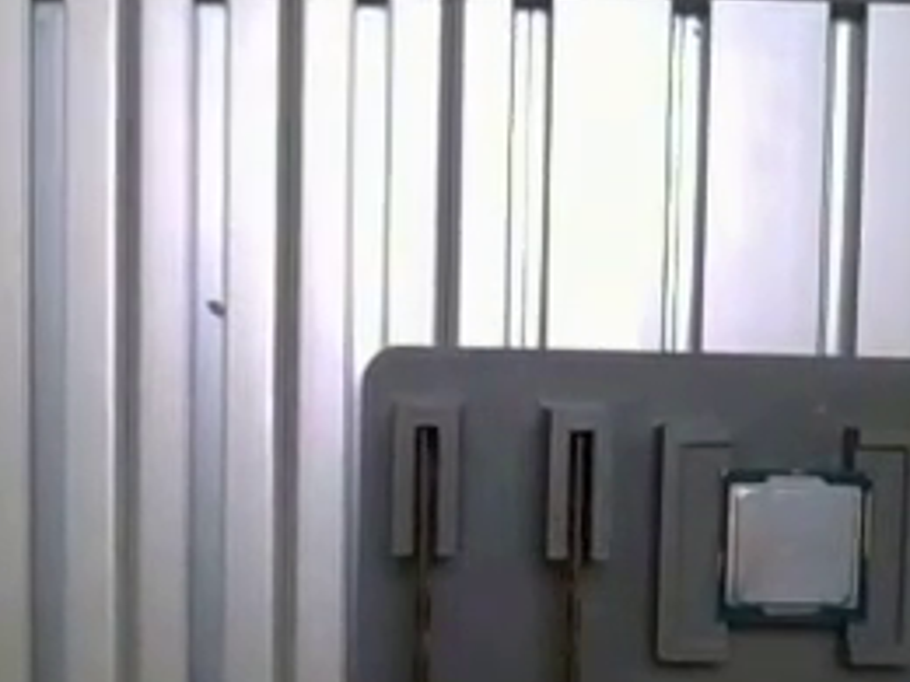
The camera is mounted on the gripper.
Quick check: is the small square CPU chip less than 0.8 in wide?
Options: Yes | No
No
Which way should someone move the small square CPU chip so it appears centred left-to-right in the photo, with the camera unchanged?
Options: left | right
left
